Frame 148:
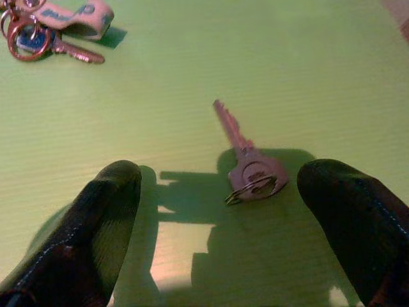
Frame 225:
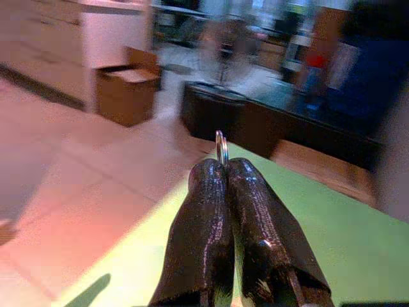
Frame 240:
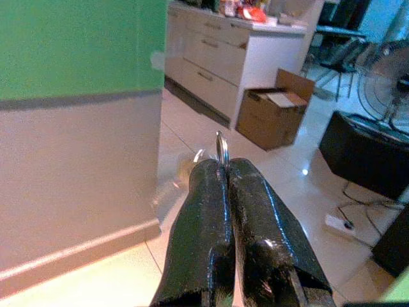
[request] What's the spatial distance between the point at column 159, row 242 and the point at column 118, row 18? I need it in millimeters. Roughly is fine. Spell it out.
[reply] seven hundred twenty-three millimetres
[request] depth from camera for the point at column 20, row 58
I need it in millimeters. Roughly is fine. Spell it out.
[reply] five hundred seventeen millimetres
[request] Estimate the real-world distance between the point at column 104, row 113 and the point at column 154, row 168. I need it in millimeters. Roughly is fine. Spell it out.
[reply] two hundred fifty-seven millimetres
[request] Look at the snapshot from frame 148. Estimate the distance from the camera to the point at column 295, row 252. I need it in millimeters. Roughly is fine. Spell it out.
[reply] ninety-eight millimetres
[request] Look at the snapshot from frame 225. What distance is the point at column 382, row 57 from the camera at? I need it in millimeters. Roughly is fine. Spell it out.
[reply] eight hundred forty-six millimetres
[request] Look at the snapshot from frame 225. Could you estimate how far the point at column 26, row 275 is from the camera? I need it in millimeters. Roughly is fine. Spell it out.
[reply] seven hundred ninety-three millimetres
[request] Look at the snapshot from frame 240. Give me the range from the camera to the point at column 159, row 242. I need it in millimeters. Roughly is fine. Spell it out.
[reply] nine hundred thirty-five millimetres
